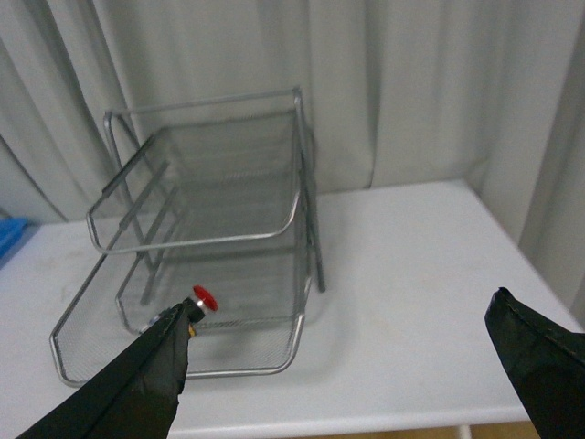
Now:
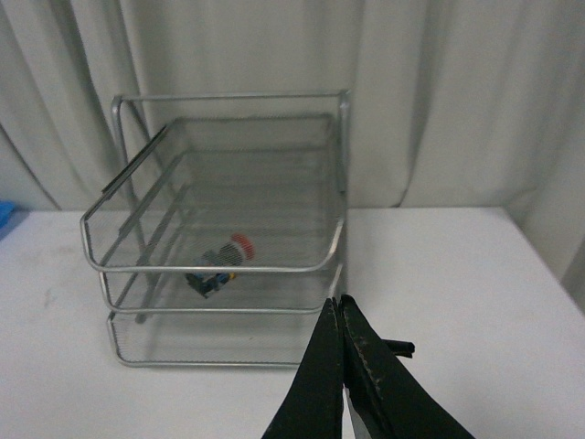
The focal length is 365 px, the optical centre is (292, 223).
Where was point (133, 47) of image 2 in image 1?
[119, 69]
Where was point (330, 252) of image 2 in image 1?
[291, 218]
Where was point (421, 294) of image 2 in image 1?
[388, 258]
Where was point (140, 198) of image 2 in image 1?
[135, 198]
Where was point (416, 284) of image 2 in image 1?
[384, 251]
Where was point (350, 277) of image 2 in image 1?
[324, 250]
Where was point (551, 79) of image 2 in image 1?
[482, 61]
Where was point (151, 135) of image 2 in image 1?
[140, 144]
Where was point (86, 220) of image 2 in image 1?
[91, 215]
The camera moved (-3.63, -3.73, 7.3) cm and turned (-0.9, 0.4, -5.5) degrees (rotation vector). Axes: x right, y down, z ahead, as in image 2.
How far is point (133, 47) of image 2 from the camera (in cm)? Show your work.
In image 1: (119, 69)
Lens distortion: small
Corrected for the turn = (119, 69) rotated by (0.9, -0.4, 5.5) degrees = (131, 45)
Shift in x = 131 - 133 = -2 px, too small to triangulate
Depth ≈ 48.4 cm
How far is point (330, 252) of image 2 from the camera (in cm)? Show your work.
In image 1: (291, 218)
Lens distortion: small
Corrected for the turn = (291, 218) rotated by (0.9, -0.4, 5.5) degrees = (289, 212)
Shift in x = 289 - 330 = -41 px
Pixels from centre = 289 - 292 = -3 px
Depth = (focal length · move right - pixels from centre · move ahead) / shift = (365 · (-3.63) - (-3) · 7.3) / (-41) = (-1324.95 - (-21.9)) / (-41) = -1303.05 / (-41) = 31.8 cm
